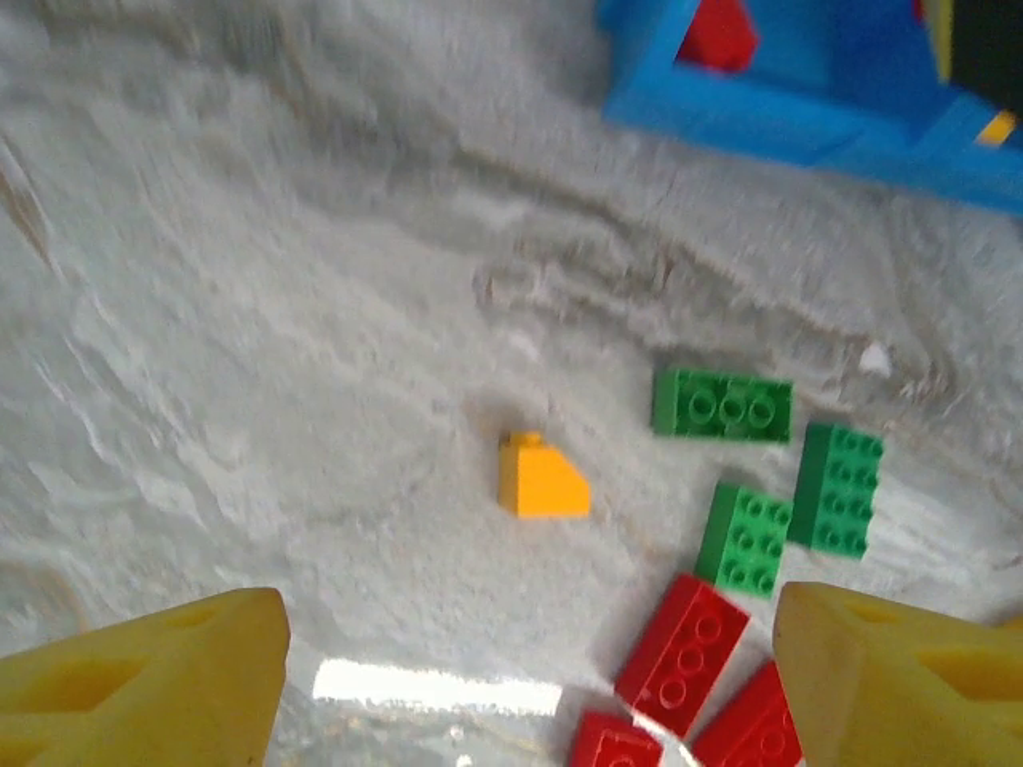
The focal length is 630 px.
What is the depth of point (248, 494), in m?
0.256
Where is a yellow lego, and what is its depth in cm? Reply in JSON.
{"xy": [537, 483], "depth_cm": 25.8}
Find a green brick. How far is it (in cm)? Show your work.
Pixel: (744, 536)
Opposite edges: (731, 588), (757, 492)
Size in pixels = √((757 - 731)² + (588 - 492)²) = 99 px
True size ≈ 4.6 cm
Depth = focal length · true size / size in pixels = 630 · 4.6 / 99 = 29.3 cm
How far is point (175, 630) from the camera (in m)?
0.076
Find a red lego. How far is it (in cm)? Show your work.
Pixel: (668, 675)
Opposite edges: (646, 715), (715, 590)
Size in pixels = √((715 - 646)² + (715 - 590)²) = 143 px
True size ≈ 6.4 cm
Depth = focal length · true size / size in pixels = 630 · 6.4 / 143 = 28.2 cm
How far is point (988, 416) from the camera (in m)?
0.362
